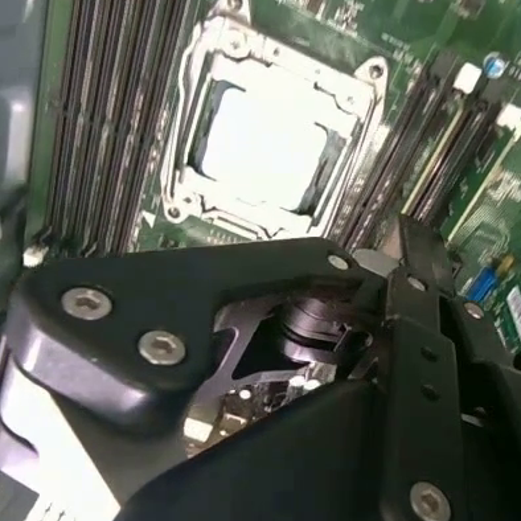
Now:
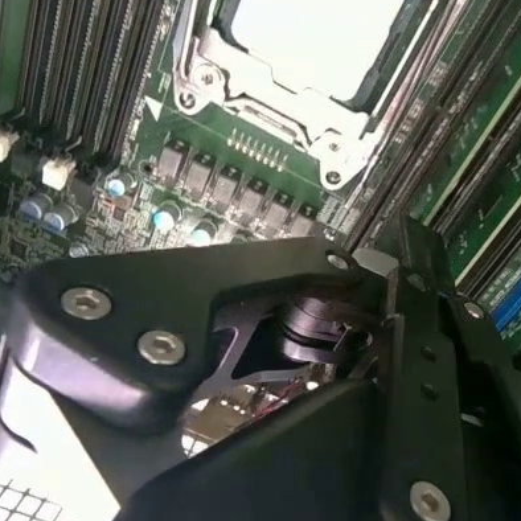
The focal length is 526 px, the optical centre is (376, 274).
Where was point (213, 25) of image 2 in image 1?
[188, 163]
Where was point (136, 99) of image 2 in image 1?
[136, 213]
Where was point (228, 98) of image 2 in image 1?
[204, 211]
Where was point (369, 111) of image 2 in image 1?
[311, 214]
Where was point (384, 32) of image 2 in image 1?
[316, 162]
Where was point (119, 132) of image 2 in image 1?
[125, 237]
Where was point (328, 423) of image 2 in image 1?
on the gripper
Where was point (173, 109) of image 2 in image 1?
[164, 219]
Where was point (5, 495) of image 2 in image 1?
[62, 519]
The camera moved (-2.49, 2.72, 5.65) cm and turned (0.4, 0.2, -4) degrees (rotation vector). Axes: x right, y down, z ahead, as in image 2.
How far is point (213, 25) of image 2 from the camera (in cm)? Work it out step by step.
Match in image 1: (188, 163)
Lens distortion: small
Without the rotation = (188, 163) rotated by (-0.4, -0.2, 4) degrees = (194, 154)
Disparity in y = 154 - 25 = 129 px
Pixels from centre = 154 - 274 = -120 px
Depth = (focal length * move down - pixels from centre * move ahead) / disparity = (526 * 2.72 - (-120) * 5.65) / 129 = (1430.72 - (-678)) / 129 = 2108.72 / 129 = 16.3 cm
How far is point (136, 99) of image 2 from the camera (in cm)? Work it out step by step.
Match in image 1: (136, 213)
Lens distortion: small
Without the rotation = (136, 213) rotated by (-0.4, -0.2, 4) degrees = (139, 200)
Disparity in y = 200 - 99 = 101 px
Pixels from centre = 200 - 274 = -74 px
Depth = (focal length * move down - pixels from centre * move ahead) / disparity = (526 * 2.72 - (-74) * 5.65) / 101 = (1430.72 - (-418.1)) / 101 = 1848.82 / 101 = 18.3 cm
